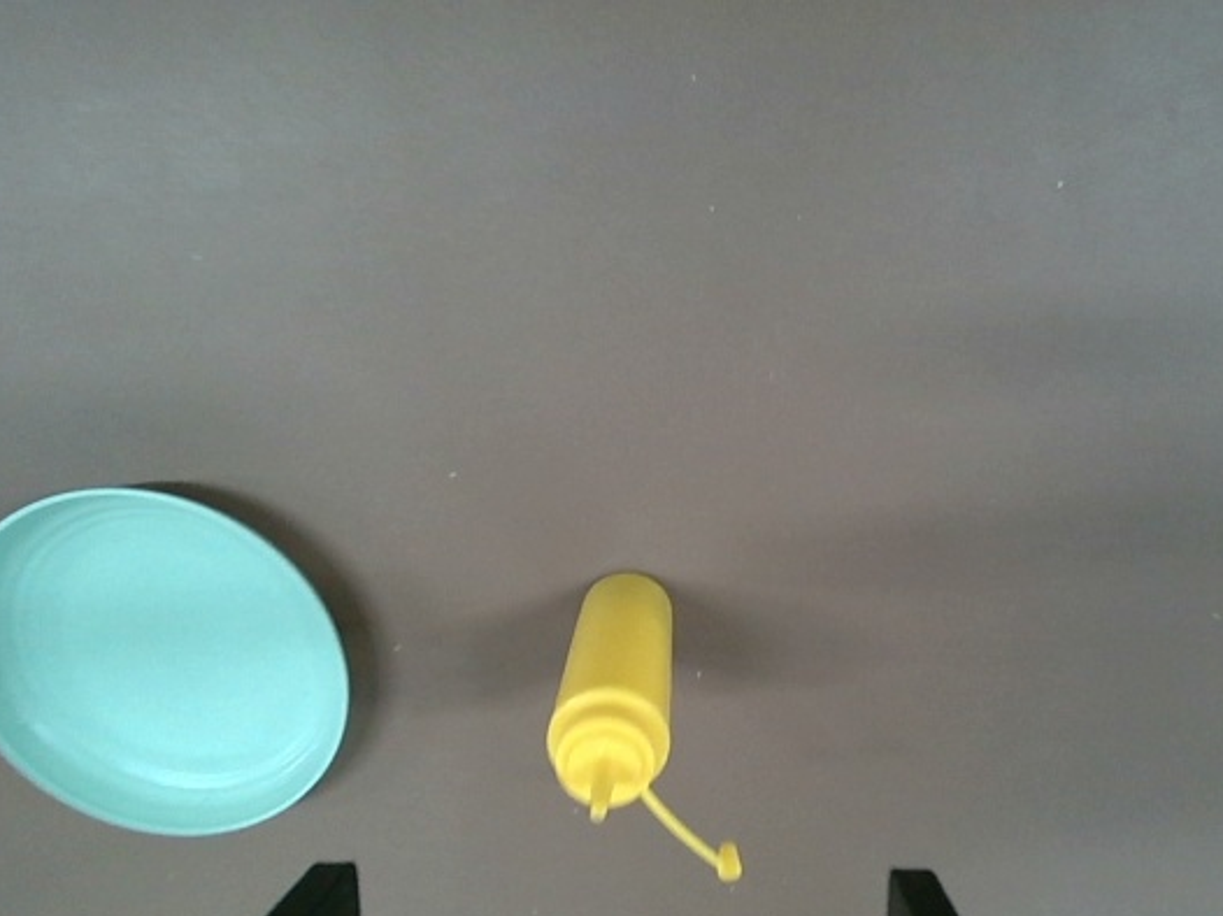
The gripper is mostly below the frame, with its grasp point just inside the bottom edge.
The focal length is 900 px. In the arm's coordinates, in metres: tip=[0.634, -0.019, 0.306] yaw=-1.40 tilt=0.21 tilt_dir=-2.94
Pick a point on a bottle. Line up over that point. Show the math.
Bottle: at (612, 691)
Where the gripper would land: (657, 487)
Error right in the image ≈ -0.018 m
Error up in the image ≈ -0.049 m
Image right, in the arm's axes = (cos(yaw), sin(yaw)) = (cos(-1.40), sin(-1.40)) = (0.170, -0.985)
Image up, in the arm's axes = (-sin(yaw), cos(yaw)) = (0.985, 0.170)
Move = error right × image right + error up × image up = -0.018 × (0.170, -0.985) + (-0.049) × (0.985, 0.170) = (-0.051, 0.009) m
Target = tip + move = (0.634, -0.019) + (-0.051, 0.009) = (0.583, -0.010) m
Length of the move = √((-0.051)² + 0.009²) = 0.052 m
Lined up before moving (within 0.02 m)? 0.052 ≥ 0.02, so no
